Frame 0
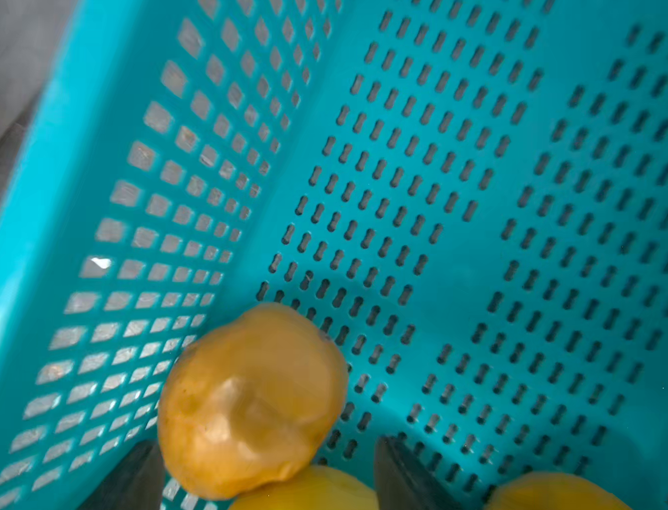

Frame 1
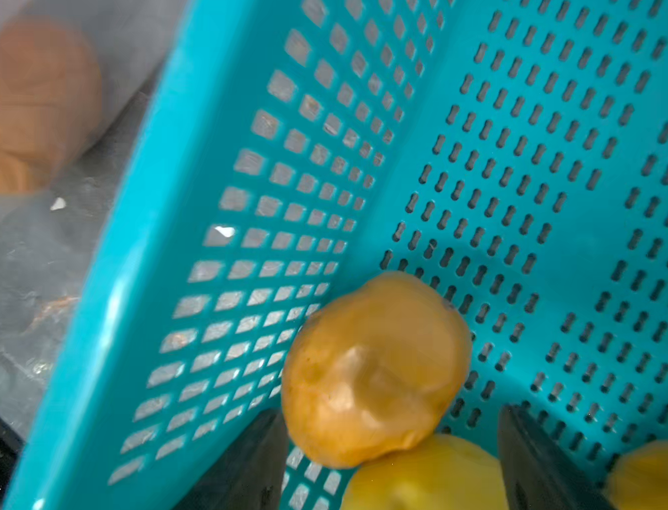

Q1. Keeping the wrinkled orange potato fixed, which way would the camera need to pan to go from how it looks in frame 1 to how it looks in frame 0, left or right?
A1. right

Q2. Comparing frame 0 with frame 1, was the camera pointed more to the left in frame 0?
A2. no

